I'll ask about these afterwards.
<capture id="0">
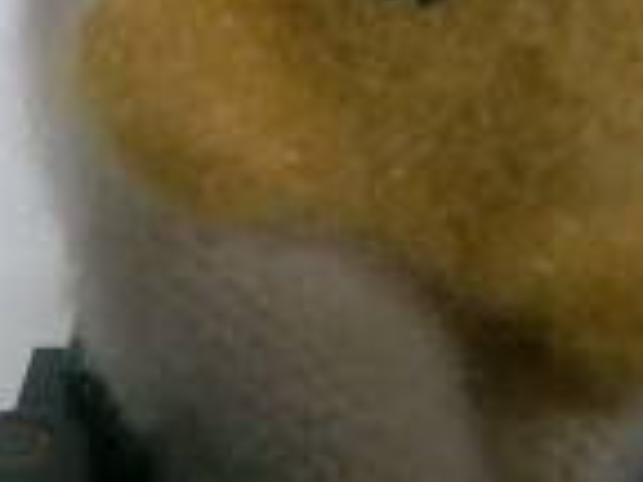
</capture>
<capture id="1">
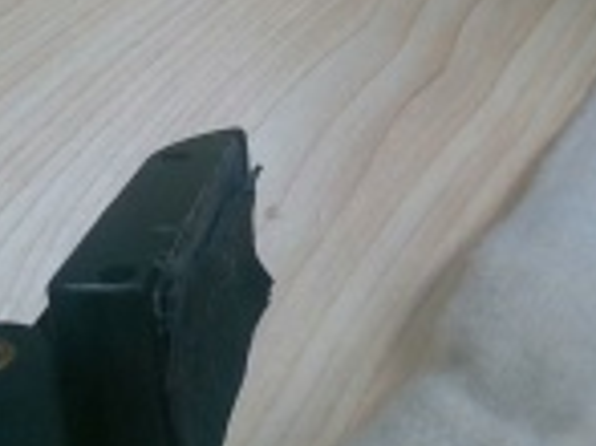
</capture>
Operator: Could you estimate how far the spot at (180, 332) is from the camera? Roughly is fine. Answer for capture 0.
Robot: 67 millimetres.
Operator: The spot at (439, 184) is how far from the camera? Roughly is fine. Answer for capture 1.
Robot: 235 millimetres.
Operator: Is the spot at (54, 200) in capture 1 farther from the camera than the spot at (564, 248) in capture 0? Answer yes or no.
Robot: Yes.
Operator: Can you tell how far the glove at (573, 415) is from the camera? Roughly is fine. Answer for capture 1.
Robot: 184 millimetres.
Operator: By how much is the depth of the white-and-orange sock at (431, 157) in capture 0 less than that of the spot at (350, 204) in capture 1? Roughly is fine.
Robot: 166 millimetres.
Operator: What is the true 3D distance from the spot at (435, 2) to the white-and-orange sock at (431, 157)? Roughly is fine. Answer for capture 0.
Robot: 10 millimetres.
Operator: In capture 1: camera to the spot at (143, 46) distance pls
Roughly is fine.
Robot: 252 millimetres.
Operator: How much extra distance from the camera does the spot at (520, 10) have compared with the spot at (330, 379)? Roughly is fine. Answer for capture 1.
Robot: 68 millimetres.
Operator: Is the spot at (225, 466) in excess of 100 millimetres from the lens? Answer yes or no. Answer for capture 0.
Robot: No.
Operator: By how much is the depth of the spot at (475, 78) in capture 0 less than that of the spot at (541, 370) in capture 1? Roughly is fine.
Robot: 121 millimetres.
